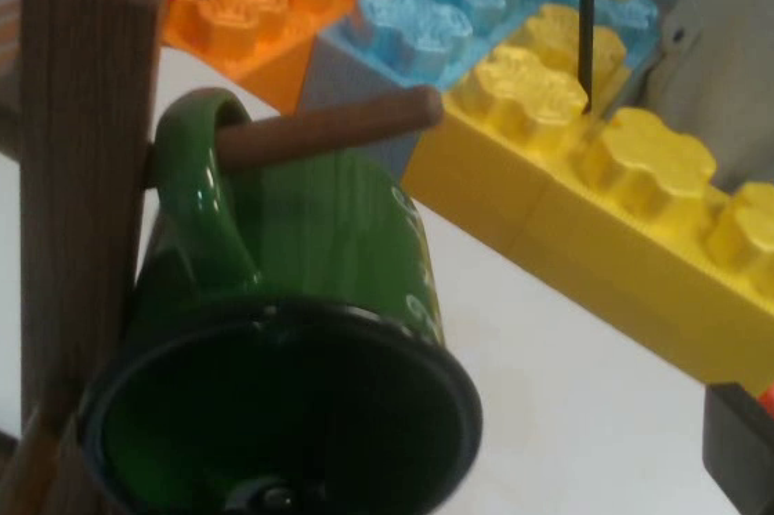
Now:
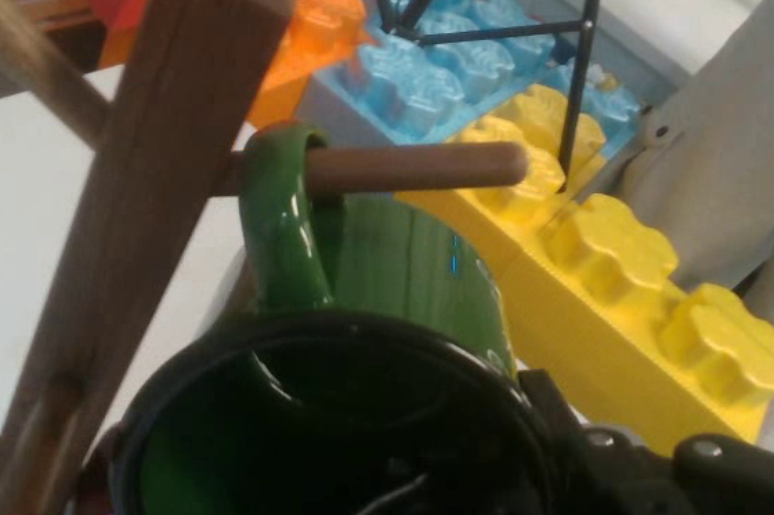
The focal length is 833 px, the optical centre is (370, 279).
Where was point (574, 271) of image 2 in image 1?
[609, 191]
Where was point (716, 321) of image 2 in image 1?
[762, 220]
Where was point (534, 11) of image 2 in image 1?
out of view
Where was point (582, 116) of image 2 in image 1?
[599, 30]
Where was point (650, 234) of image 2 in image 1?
[683, 141]
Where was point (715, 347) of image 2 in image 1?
[764, 247]
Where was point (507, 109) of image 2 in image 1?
[520, 36]
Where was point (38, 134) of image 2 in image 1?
hidden
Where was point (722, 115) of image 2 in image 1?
[744, 5]
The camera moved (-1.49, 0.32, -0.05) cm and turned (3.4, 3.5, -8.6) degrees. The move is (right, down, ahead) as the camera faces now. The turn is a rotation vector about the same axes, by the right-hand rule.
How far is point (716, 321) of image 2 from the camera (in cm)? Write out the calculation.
Same point in image 1: (762, 220)
Lens distortion: small
With the camera's turn undone = (762, 220) rotated by (-3.4, -3.5, 8.6) degrees = (702, 324)
Parallax in x = 702 - 716 = -14 px
Pixels from centre = 702 - 370 = 332 px
Depth = (focal length × move right - pixels from centre × move ahead) / parallax = (833 × (-1.49) - 332 × (-0.05)) / (-14) = (-1241.17 - (-16.6)) / (-14) = -1224.57 / (-14) = 87.5 cm
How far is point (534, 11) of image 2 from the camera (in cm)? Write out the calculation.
Same point in image 1: out of view, so can't triangulate
Estimated depth ≈ 131.9 cm
